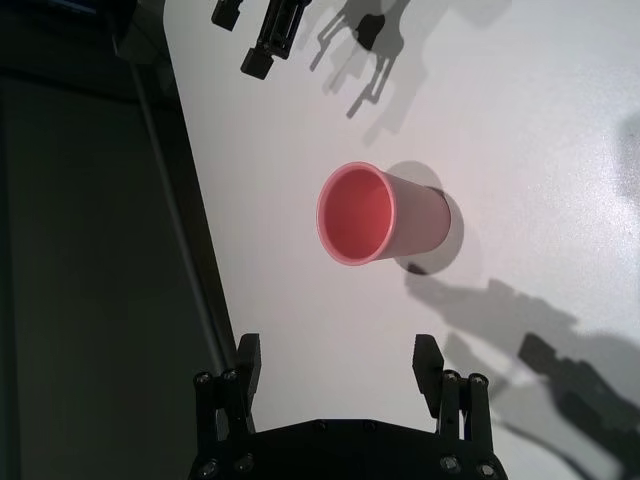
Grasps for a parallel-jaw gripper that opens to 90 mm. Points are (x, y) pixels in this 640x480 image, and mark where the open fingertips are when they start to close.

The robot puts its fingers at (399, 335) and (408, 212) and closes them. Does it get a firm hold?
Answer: No

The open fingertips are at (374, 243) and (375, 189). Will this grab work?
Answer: No

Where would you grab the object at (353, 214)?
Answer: [[372, 278], [385, 152]]

